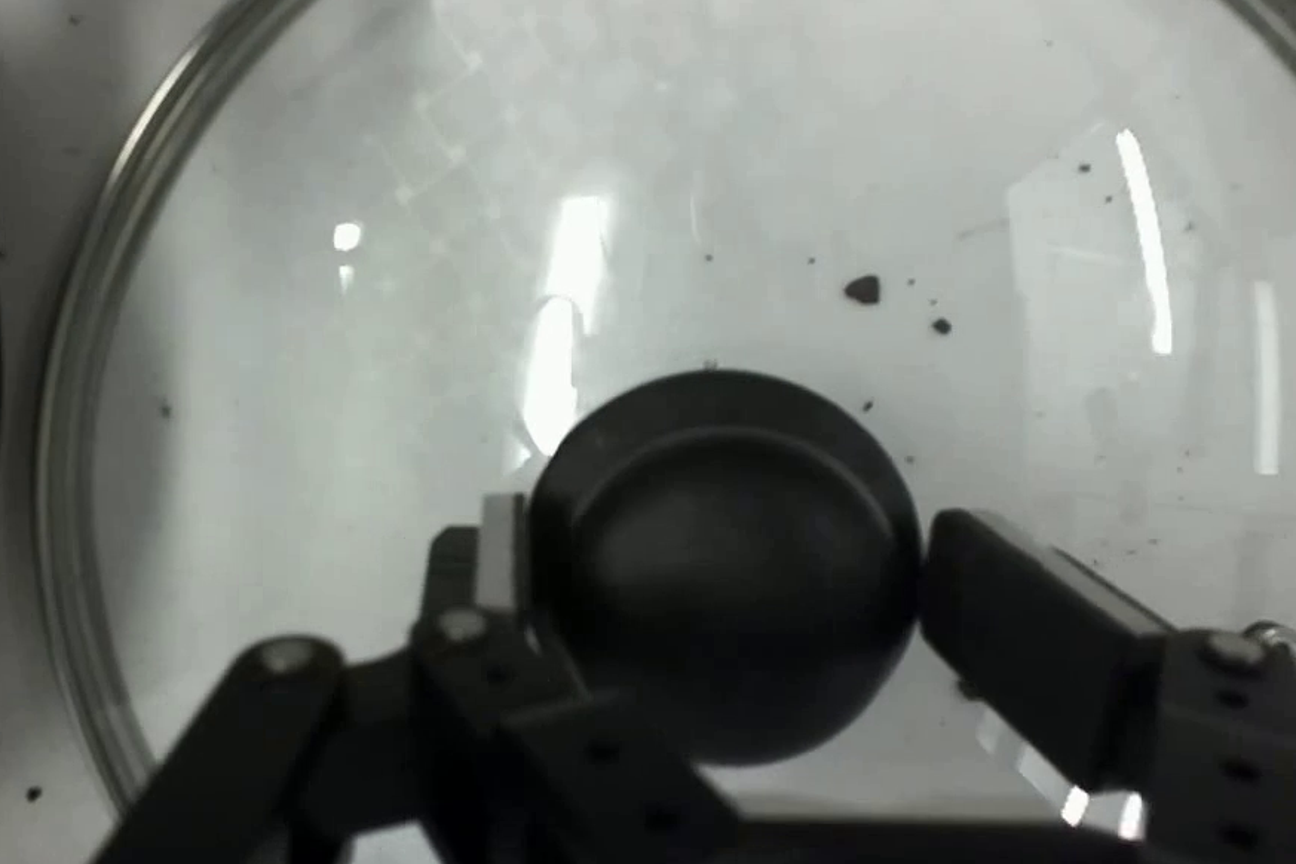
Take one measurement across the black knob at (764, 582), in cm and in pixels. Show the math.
Actual size ≈ 5.7 cm
Endpoints: (569, 435), (888, 675)
Size in pixels = sqrt((888 - 569)^2 + (675 - 435)^2) = 399 px
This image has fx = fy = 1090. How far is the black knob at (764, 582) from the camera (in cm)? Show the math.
Depth = focal length * actual size / size in pixels = 1090 * 5.7 / 399 = 15.6 cm
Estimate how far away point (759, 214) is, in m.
0.191
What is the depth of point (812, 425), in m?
0.156
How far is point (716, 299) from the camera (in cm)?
19.4
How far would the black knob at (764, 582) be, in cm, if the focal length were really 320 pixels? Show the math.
Depth = focal length * actual size / size in pixels = 320 * 5.7 / 399 = 4.6 cm
